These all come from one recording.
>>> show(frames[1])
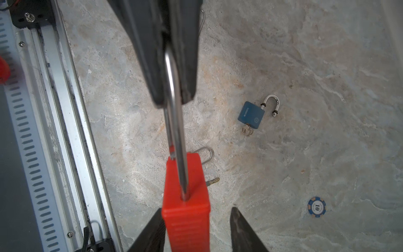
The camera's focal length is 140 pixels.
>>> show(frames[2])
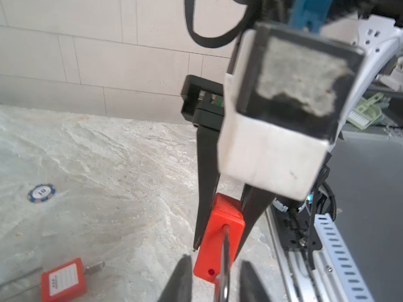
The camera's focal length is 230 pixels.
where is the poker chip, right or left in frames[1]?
Right
